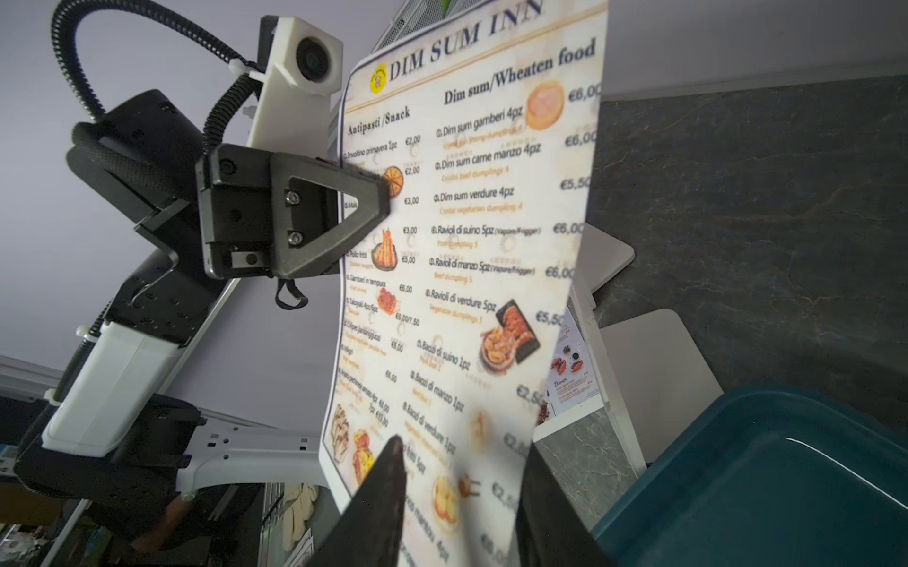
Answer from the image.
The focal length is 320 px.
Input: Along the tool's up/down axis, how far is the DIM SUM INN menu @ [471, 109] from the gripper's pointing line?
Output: up by 87 millimetres
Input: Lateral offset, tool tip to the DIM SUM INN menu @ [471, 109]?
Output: right by 4 millimetres
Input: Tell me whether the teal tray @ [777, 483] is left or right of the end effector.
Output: right
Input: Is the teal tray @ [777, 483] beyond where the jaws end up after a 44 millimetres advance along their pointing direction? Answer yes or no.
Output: yes
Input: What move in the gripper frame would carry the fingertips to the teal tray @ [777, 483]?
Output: right by 265 millimetres, then down by 174 millimetres, then forward by 104 millimetres
